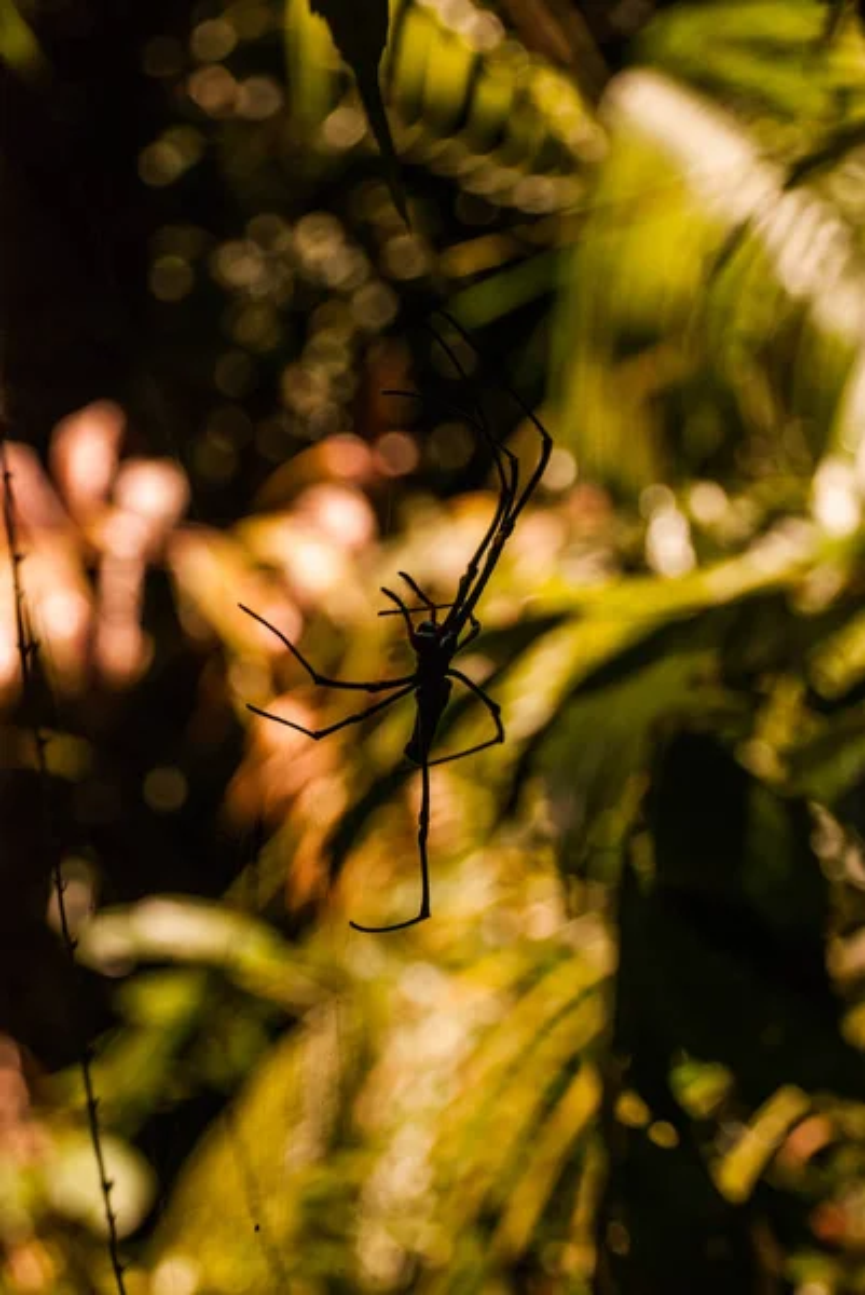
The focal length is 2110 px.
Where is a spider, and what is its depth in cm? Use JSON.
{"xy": [438, 631], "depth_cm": 49.2}
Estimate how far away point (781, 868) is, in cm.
66.2
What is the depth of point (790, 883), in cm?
66.0
